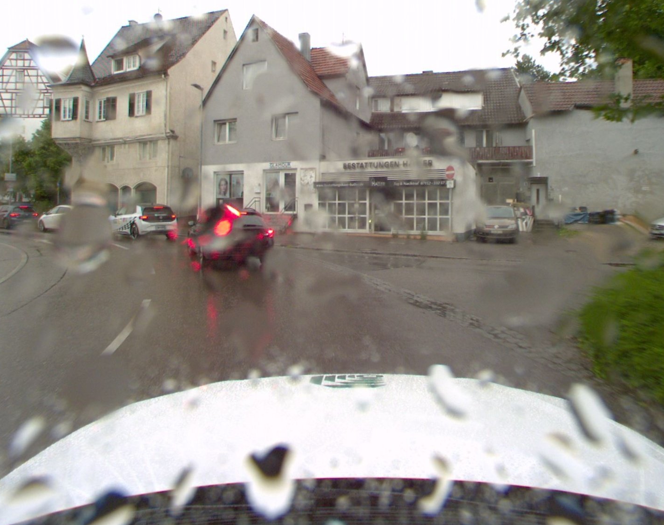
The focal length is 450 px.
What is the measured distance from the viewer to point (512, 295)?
26.7 ft

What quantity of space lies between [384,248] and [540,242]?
8447 mm

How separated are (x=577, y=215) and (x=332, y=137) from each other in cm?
1423

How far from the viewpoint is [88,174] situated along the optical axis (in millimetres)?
30611

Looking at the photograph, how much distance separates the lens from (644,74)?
5.97 metres

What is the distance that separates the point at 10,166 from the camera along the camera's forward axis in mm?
39742

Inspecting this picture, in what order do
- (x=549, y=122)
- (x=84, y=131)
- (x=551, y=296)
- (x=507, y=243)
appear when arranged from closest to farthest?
(x=551, y=296) → (x=507, y=243) → (x=549, y=122) → (x=84, y=131)

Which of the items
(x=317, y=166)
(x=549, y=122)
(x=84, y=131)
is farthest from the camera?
(x=84, y=131)

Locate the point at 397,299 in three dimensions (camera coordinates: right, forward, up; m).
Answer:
(1.11, 7.68, -0.59)

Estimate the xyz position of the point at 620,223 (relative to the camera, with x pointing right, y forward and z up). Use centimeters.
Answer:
(1693, 2606, 226)

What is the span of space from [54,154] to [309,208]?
95.7ft

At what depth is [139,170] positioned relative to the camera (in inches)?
1109

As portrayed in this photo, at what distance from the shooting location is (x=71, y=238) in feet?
76.3

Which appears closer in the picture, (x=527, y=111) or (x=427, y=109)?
(x=527, y=111)

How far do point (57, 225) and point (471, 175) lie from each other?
2193cm

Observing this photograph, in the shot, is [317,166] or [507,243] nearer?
[507,243]

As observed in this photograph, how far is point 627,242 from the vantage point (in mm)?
19306

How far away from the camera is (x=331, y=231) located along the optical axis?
2207cm

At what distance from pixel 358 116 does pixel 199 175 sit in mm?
10658

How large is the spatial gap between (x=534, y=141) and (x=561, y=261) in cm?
1613

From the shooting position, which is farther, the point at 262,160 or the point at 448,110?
the point at 448,110

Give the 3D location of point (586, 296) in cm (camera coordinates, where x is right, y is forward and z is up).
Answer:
(279, 498, -35)

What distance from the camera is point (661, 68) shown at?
19.2 ft
